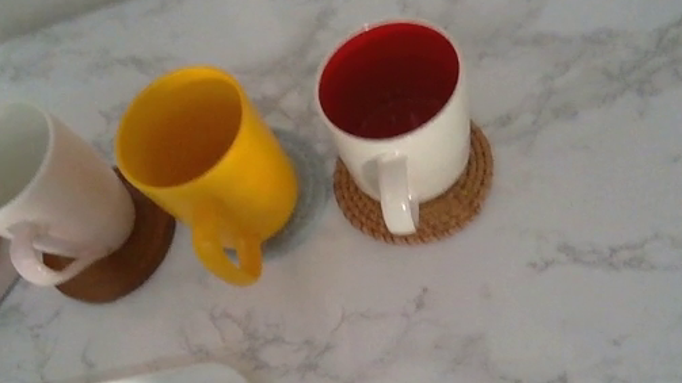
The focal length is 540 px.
Is it true that the yellow cup seen at (195, 146) is anywhere but the right half of the image?
Yes
If the yellow cup seen at (195, 146) is the target, which direction of camera turn would correct the aim, left or right?
Left
Moving the woven coaster seen at (445, 214) which way, left or right, would make it less off-centre in the picture?
Left
Is the horizontal gap from the woven coaster seen at (445, 214) to the left edge bigger than half the image width?
Yes
